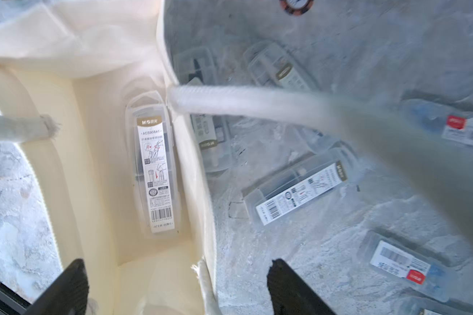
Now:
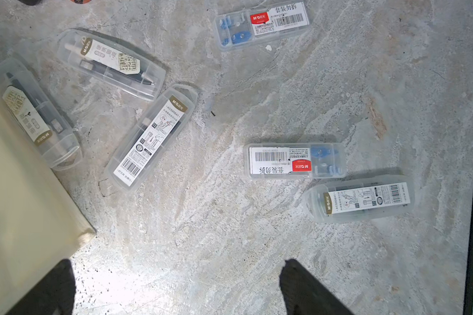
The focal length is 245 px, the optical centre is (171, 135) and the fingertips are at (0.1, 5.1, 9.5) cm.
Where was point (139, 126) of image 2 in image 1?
[293, 172]
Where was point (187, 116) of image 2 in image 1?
[340, 184]
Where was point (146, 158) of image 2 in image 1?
[289, 208]
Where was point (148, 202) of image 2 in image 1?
[264, 239]
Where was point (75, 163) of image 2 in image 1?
[219, 176]
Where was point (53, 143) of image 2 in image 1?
[214, 153]
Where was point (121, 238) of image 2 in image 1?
[229, 260]
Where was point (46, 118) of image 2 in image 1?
[216, 125]
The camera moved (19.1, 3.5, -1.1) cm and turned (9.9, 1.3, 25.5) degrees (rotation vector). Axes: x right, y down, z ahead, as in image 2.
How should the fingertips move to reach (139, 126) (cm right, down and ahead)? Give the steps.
Match in image 1: (293, 172)
Lens distortion: small
With the camera's turn undone = (293, 172) rotated by (-9.9, -1.3, -25.5) degrees = (302, 158)
Shift in x = 302 - 139 = 163 px
Pixels from centre = 302 - 171 = 131 px
Depth = (focal length · move right - pixels from centre · move ahead) / shift = (245 · 19.1 - 131 · (-1.1)) / 163 = (4679.5 - (-144.1)) / 163 = 4823.6 / 163 = 29.6 cm
Right of the camera = (x - centre x) · depth / focal length = (139 - 171) · 29.6 / 245 = -3.9 cm
Down from the camera = (y - centre y) · depth / focal length = (126 - 135) · 29.6 / 245 = -1.1 cm
From the fingertips = (right, down, depth) - fingertips = (-3.9, -1.1, 29.6) - (0.1, 5.1, 9.5) = (-4.0, -6.2, 20.1) cm
Between the fingers? no
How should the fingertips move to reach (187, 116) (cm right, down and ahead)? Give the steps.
Match in image 1: (340, 184)
Lens distortion: small
With the camera's turn undone = (340, 184) rotated by (-9.9, -1.3, -25.5) degrees = (350, 148)
Shift in x = 350 - 187 = 163 px
Pixels from centre = 350 - 171 = 179 px
Depth = (focal length · move right - pixels from centre · move ahead) / shift = (245 · 19.1 - 179 · (-1.1)) / 163 = (4679.5 - (-196.9)) / 163 = 4876.4 / 163 = 29.9 cm
Right of the camera = (x - centre x) · depth / focal length = (187 - 171) · 29.9 / 245 = 2.0 cm
Down from the camera = (y - centre y) · depth / focal length = (116 - 135) · 29.9 / 245 = -2.3 cm
From the fingertips = (right, down, depth) - fingertips = (2.0, -2.3, 29.9) - (0.1, 5.1, 9.5) = (1.9, -7.4, 20.4) cm
Between the fingers? no
